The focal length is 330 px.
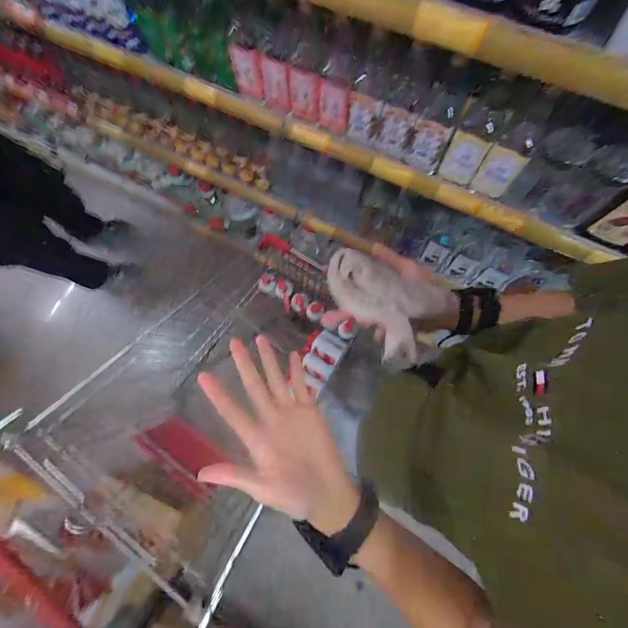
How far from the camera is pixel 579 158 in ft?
1.626

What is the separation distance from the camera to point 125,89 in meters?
1.061

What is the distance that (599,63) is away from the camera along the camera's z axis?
38.1 centimetres

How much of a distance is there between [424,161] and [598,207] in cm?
30.0

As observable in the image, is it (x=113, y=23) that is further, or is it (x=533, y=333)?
(x=113, y=23)

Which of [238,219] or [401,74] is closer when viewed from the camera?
[401,74]

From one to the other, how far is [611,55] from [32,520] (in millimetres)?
1468

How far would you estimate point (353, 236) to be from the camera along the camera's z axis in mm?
1079

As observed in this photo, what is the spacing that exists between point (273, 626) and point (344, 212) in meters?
0.948

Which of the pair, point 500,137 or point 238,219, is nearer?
point 500,137

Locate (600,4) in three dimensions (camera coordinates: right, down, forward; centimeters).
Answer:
(31.4, -34.0, 36.0)

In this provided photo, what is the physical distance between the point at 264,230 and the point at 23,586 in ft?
4.117

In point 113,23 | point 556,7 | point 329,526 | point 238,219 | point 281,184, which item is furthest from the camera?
point 238,219

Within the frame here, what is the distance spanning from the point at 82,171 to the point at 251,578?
1898 mm

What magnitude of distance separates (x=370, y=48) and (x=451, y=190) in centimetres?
29.9

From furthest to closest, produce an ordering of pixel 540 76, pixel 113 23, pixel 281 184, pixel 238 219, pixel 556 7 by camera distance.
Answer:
pixel 238 219 → pixel 281 184 → pixel 113 23 → pixel 540 76 → pixel 556 7

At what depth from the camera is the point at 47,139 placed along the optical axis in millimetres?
1486

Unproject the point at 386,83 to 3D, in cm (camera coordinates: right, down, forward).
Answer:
(12.5, -39.4, 56.3)

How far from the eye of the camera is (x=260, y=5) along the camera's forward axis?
538 mm

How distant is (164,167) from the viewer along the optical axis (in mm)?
1359

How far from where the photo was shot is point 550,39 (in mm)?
390

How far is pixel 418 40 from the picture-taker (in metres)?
0.450

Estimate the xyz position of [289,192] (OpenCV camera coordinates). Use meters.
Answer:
(-0.080, -0.388, 1.054)
